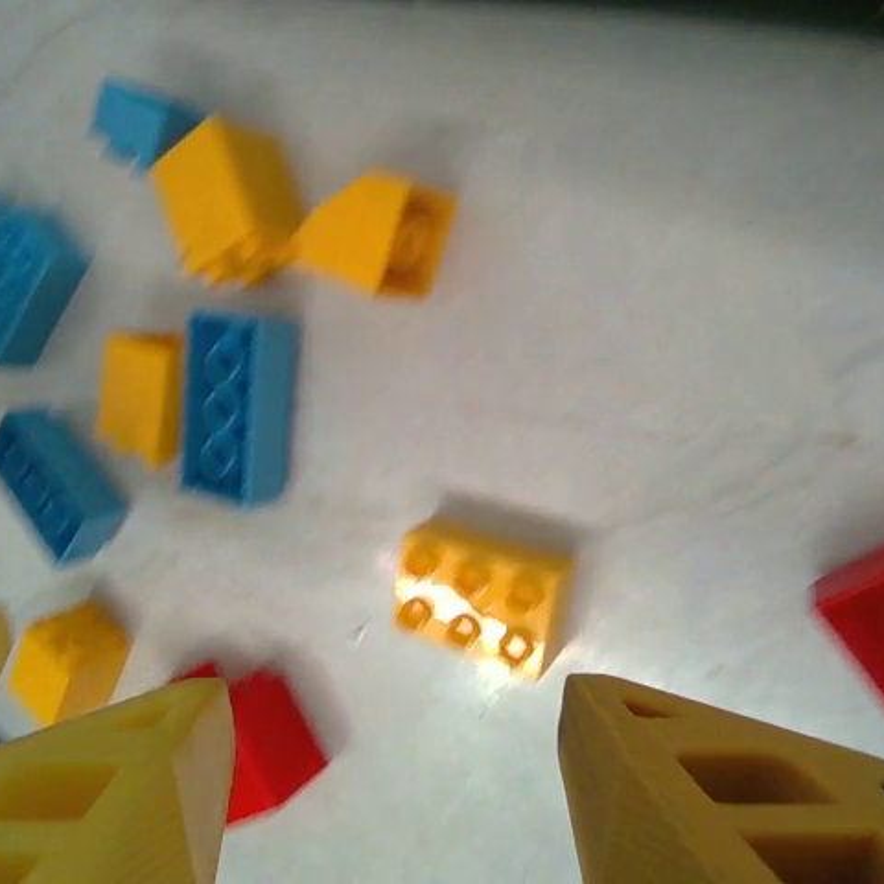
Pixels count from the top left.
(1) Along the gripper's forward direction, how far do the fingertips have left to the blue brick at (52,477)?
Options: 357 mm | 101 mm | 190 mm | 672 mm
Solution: 190 mm
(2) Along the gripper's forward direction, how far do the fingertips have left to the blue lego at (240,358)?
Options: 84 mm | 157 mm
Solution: 157 mm
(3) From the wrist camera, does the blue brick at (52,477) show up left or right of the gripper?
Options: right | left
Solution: left
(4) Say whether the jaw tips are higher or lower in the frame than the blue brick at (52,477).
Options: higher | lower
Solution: lower
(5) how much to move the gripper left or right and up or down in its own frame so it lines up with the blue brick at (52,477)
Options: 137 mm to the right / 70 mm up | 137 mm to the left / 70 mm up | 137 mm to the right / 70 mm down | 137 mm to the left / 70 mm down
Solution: 137 mm to the left / 70 mm down
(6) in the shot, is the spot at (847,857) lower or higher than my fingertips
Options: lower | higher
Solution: lower
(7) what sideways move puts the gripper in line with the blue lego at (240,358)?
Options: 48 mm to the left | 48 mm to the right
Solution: 48 mm to the left
